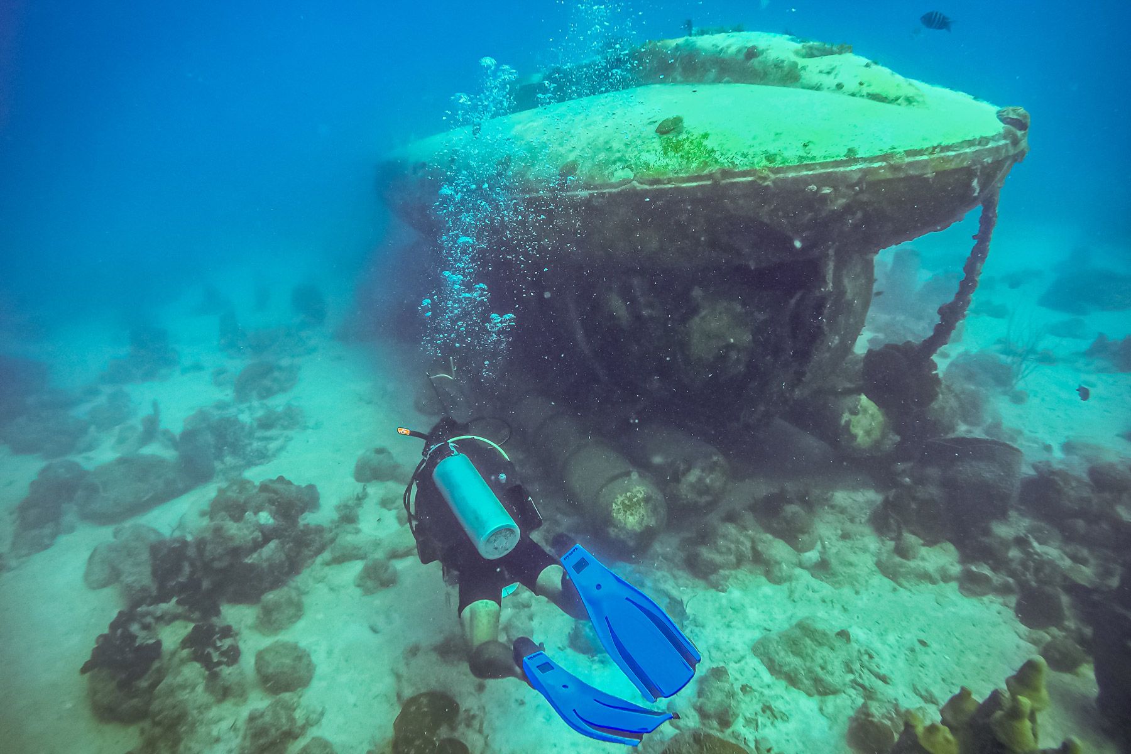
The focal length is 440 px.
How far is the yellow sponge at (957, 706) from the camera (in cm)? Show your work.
Edges: (941, 723), (972, 692)
True size ~ 26.3 cm
Size in the image = sqrt((972 - 941)**2 + (723 - 692)**2) = 44 px
Depth = focal length * true size / size in the image = 440 * 26.3 / 44 = 263.0 cm
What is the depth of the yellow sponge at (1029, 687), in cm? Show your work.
Edges: (1035, 656), (1035, 711)
True size ~ 31.2 cm
Size in the image = 711 - 656 = 55 px
Depth = focal length * true size / size in the image = 440 * 31.2 / 55 = 249.6 cm
